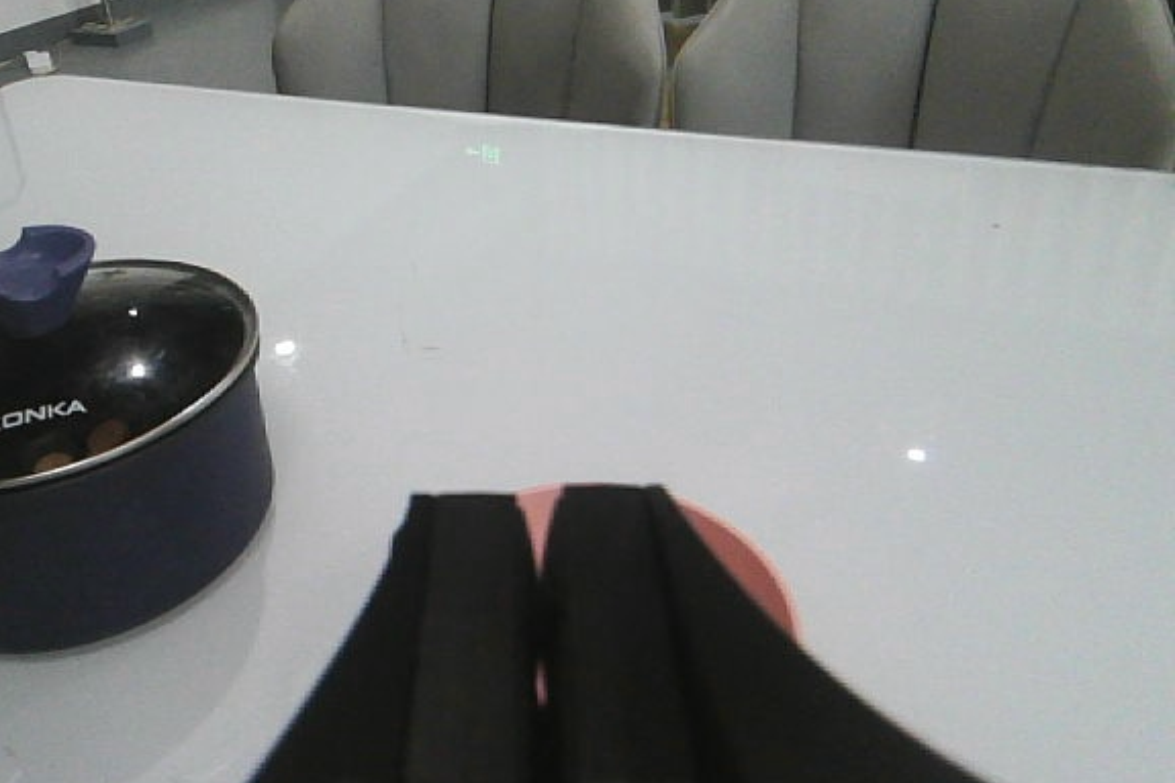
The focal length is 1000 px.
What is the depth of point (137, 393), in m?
0.400
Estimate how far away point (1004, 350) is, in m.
0.566
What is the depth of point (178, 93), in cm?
106.2
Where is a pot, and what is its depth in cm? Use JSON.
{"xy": [68, 458], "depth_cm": 36.5}
